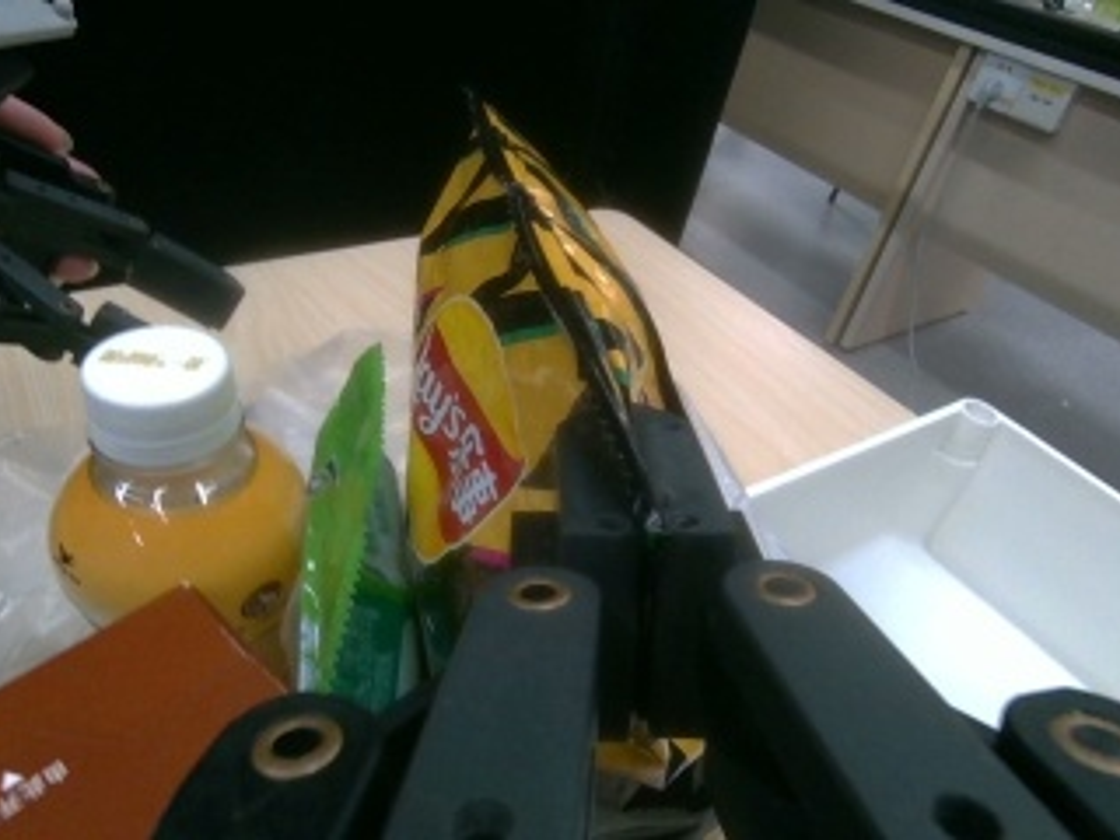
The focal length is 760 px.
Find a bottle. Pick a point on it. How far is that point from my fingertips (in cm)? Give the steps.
Where the fingertips would meet: pixel (609, 465), depth ≈ 11.2 cm
Bottle: pixel (180, 502), depth ≈ 16.7 cm
Ahead = object depth - fingertip depth = 16.7 - 11.2 = 5.5 cm
Right of the fingertips ≈ -9.0 cm
Down from the fingertips ≈ 1.1 cm
Straight-line distance = √(ahead² + right² + down²) = √(5.5² + (-9.0)² + 1.1²) = 10.6 cm
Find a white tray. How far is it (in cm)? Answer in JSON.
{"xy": [1020, 579], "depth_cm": 35.6}
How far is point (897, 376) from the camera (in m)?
1.73
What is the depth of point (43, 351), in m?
0.24
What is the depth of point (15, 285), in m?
0.23
